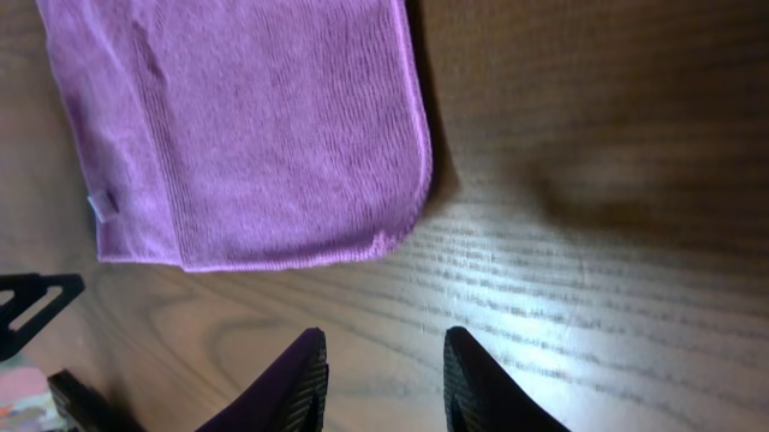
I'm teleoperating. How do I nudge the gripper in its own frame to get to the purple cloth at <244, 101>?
6.3 centimeters left / 4.4 centimeters up / 11.2 centimeters forward

